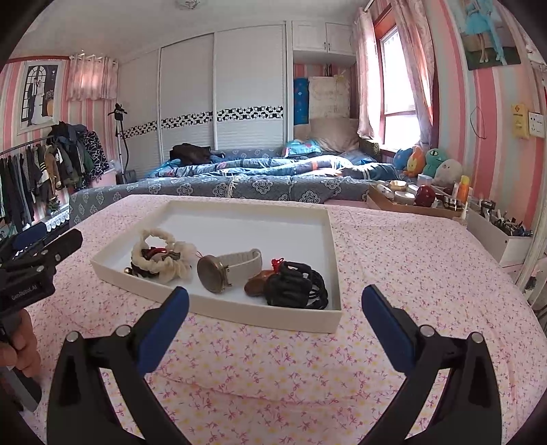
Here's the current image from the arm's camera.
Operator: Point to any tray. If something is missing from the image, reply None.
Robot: (270, 317)
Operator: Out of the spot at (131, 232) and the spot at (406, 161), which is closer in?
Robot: The spot at (131, 232).
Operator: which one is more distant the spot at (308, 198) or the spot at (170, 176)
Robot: The spot at (170, 176).
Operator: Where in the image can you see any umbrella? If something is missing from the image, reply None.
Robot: None
